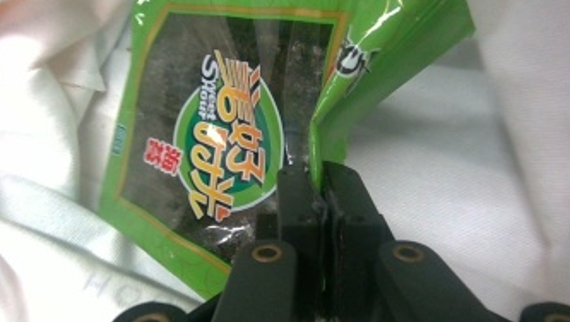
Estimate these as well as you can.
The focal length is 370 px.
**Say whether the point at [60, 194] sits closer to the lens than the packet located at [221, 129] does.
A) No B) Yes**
A

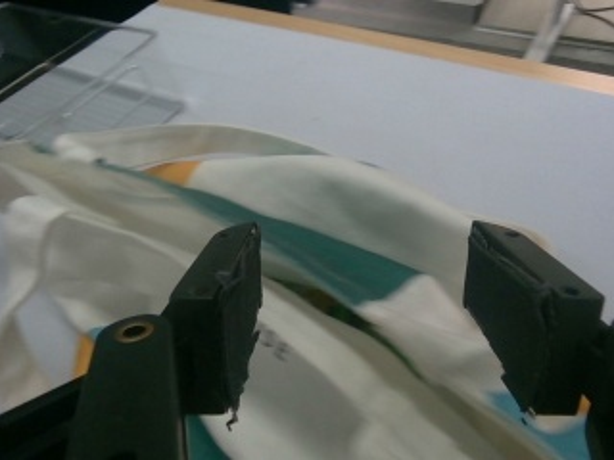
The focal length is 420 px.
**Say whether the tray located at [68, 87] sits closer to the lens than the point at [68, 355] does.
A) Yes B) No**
B

